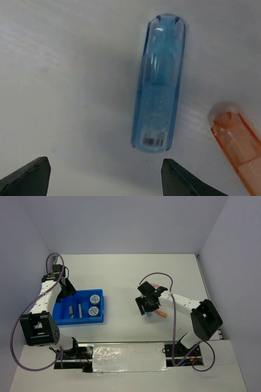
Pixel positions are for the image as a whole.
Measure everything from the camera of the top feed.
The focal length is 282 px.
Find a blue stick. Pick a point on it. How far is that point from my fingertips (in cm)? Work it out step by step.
Where the fingertips would meet: pixel (104, 165), depth ~ 14.9 cm
Blue stick: pixel (159, 92), depth ~ 16.1 cm
Forward = object depth - fingertip depth = 16.1 - 14.9 = 1.2 cm
Right of the fingertips ~ 3.1 cm
Down from the fingertips ~ -4.0 cm
Distance = sqrt(forward**2 + right**2 + down**2) = sqrt(1.2**2 + 3.1**2 + (-4.0)**2) = 5.2 cm
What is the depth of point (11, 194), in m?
0.099
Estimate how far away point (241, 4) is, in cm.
14.3
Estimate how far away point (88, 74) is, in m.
0.171
